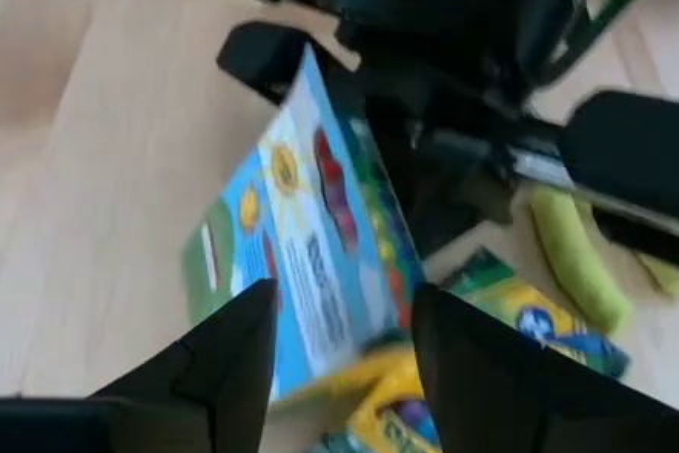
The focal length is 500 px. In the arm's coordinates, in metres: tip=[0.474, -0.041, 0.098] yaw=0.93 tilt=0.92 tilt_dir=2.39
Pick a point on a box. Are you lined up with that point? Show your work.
Box: at (303, 224)
Going straight down, the gripper lands at: (333, 318)
Offset right in the image ≈ -0.006 m
Offset up in the image ≈ 0.025 m
Image right, in the arm's axes = (cos(yaw), sin(yaw)) = (cos(0.93), sin(0.93)) = (0.598, 0.802)
Image up, in the arm's axes = (-sin(yaw), cos(yaw)) = (-0.802, 0.598)
Move = offset right · image right + offset up · image up = -0.006 · (0.598, 0.802) + 0.025 · (-0.802, 0.598) = (-0.024, 0.010) m
Target = tip + move = (0.474, -0.041) + (-0.024, 0.010) = (0.450, -0.031) m
Distance to move = √((-0.024)² + 0.010²) = 0.026 m
Lined up (within 0.02 m)? 0.026 ≥ 0.02, so no
